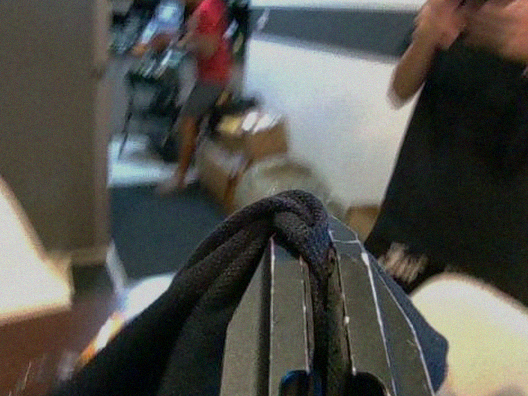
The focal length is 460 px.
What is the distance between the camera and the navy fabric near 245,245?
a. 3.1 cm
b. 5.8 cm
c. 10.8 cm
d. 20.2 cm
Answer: c
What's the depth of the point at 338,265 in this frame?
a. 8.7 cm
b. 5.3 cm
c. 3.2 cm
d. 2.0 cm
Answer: a
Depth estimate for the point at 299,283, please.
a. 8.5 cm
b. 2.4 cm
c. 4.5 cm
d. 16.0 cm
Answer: a
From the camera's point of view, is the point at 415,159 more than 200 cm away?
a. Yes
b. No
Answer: b
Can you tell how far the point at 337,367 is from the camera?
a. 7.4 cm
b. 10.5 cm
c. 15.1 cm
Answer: a
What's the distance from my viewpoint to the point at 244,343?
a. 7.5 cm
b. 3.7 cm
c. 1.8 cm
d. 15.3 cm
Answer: a
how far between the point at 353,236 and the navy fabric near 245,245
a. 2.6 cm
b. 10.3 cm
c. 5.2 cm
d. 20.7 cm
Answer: a
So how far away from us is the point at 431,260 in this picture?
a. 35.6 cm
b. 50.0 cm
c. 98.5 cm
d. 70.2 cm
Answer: c
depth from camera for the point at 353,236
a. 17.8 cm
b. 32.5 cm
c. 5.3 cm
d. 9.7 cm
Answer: d
